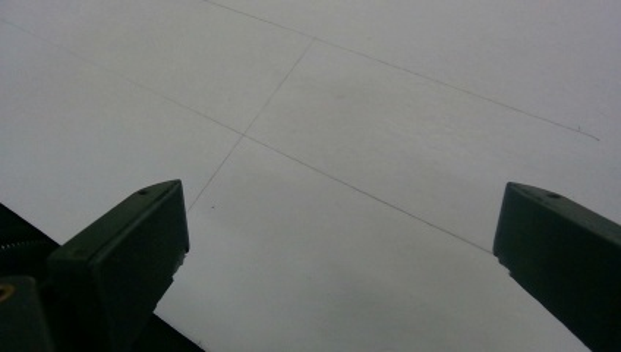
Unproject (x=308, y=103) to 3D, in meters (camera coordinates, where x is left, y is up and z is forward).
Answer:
(0.001, 0.047, 0.209)

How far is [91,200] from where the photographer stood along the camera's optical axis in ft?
0.629

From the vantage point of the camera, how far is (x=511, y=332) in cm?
14.7

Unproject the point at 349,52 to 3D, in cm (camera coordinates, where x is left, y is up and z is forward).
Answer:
(-2.8, 8.7, 22.5)

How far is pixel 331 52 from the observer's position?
226 mm

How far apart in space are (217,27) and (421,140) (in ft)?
0.576

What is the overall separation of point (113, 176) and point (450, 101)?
0.712ft

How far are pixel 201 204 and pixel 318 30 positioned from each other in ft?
0.498

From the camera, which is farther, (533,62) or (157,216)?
(533,62)

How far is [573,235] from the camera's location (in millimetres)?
68

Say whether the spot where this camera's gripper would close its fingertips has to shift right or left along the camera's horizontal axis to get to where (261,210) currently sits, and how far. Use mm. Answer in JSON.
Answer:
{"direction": "left", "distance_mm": 36}

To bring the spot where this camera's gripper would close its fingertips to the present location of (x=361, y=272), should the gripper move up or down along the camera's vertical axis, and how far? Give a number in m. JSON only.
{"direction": "down", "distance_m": 0.043}

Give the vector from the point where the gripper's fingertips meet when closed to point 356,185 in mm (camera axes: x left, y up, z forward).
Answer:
(-18, 1, 71)

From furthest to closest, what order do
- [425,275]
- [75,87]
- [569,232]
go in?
[75,87], [425,275], [569,232]

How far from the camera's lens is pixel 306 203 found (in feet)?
0.593

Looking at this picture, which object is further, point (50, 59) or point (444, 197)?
point (50, 59)

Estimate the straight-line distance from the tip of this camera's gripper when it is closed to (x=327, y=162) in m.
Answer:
0.080

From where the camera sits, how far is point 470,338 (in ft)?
0.482

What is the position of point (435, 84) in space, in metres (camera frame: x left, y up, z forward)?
(-0.083, 0.060, 0.208)

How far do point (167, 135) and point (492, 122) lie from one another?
0.205 meters

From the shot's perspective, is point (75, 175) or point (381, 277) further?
point (75, 175)

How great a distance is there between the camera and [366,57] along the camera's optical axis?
222 mm

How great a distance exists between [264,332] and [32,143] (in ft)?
0.656

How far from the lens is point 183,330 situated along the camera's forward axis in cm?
15.8

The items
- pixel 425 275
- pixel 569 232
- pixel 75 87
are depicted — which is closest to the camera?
pixel 569 232

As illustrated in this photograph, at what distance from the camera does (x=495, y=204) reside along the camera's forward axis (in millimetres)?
172

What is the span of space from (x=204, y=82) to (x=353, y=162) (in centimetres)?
12.0
